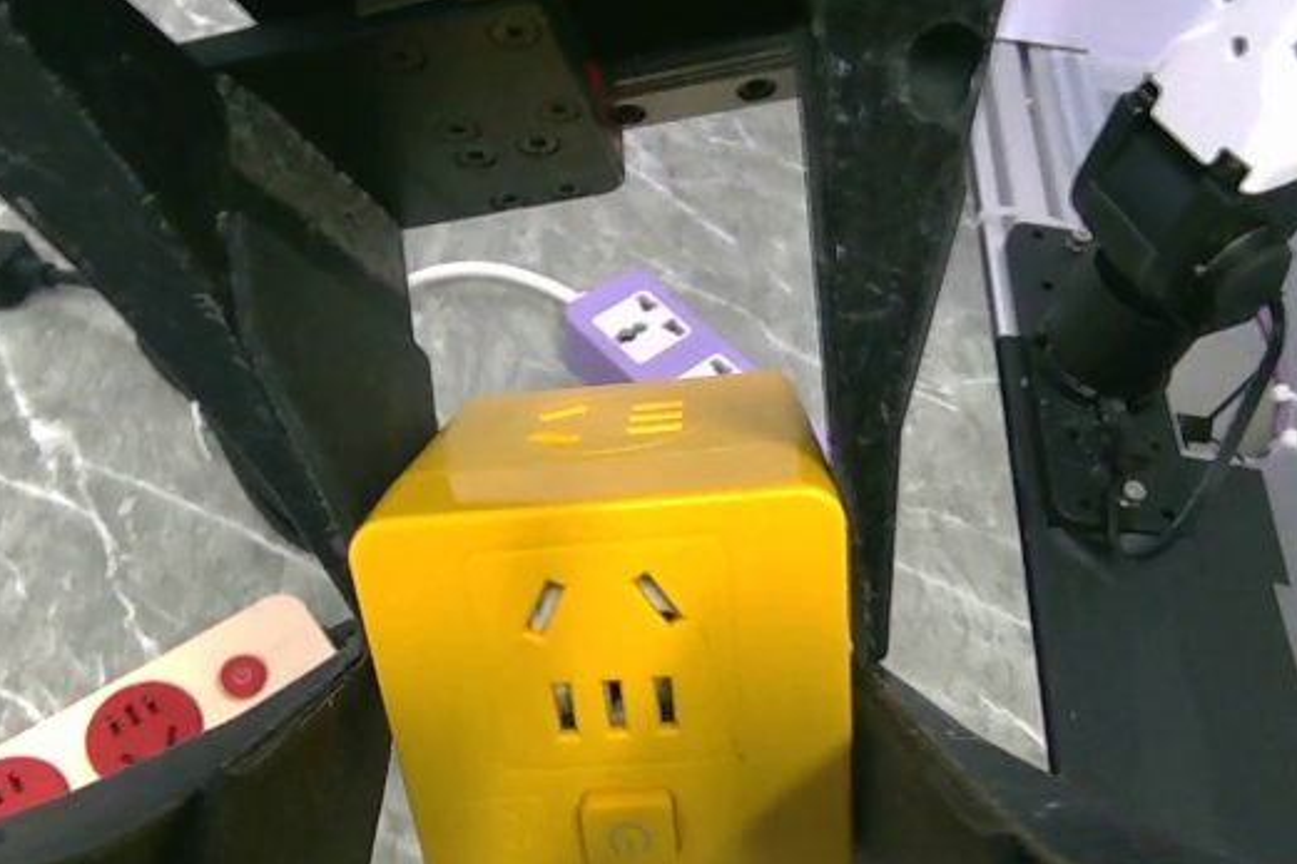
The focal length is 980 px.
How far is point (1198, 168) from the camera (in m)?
0.36
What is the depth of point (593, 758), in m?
0.12
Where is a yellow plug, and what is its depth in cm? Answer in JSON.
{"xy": [598, 576], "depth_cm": 11.4}
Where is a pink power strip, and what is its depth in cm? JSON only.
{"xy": [272, 643], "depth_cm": 34.6}
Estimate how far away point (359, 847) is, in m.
0.13
